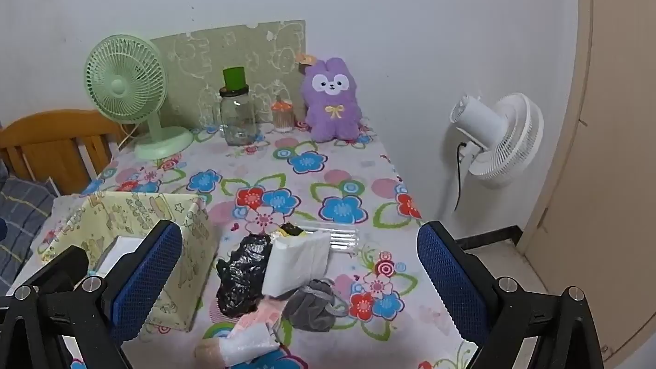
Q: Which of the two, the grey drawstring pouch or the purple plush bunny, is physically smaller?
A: The grey drawstring pouch
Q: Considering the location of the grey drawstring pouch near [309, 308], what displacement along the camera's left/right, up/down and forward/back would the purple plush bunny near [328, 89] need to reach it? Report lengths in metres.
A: Left: 0.059 m, down: 0.307 m, back: 0.411 m
